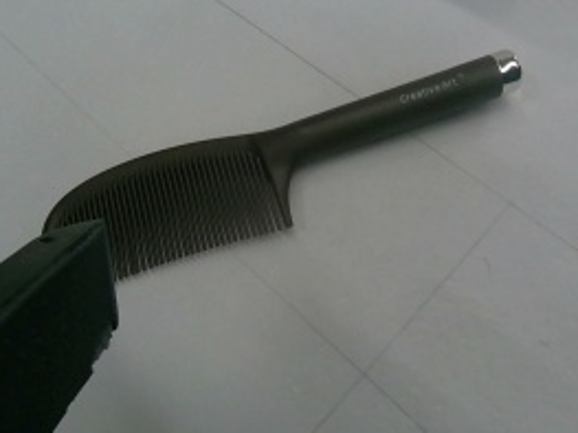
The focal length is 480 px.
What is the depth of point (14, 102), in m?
0.241
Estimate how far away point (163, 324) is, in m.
0.192
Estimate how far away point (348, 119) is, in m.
0.201
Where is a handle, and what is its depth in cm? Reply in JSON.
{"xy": [385, 115], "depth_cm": 20.0}
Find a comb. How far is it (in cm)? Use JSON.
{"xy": [196, 196], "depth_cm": 20.3}
